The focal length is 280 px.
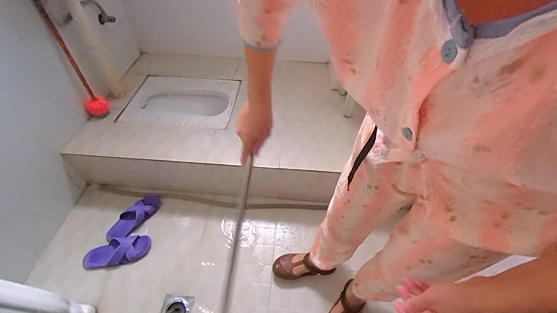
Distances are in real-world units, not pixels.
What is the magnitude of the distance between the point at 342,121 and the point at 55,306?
1261 millimetres

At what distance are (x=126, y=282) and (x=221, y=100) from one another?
2.963 feet

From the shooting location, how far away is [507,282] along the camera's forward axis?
32.6cm

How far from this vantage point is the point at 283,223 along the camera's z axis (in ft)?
3.943

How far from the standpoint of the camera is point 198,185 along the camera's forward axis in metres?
1.273

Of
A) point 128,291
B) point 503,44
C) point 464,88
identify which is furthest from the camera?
point 128,291

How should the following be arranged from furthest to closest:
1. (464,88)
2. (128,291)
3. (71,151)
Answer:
(71,151)
(128,291)
(464,88)

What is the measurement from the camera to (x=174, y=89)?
60.09 inches

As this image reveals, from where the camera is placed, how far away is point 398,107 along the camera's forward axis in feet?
0.791

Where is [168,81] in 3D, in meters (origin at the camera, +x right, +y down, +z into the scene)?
(-0.622, -0.424, 1.560)

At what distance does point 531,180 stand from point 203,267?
1.103 metres

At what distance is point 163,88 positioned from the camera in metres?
1.521

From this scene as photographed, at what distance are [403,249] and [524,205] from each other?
0.286m

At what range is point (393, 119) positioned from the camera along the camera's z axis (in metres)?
0.253

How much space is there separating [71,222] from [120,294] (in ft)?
1.472

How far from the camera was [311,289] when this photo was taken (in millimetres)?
1032

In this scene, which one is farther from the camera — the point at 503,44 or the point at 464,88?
the point at 464,88

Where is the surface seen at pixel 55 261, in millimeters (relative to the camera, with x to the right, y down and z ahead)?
(-881, 416, 1088)

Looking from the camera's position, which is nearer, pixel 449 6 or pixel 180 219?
pixel 449 6

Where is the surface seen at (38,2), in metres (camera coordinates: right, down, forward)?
(-0.922, -0.593, 1.058)

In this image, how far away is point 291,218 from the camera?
3.955ft

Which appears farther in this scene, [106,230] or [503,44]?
[106,230]

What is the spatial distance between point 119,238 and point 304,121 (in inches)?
36.54
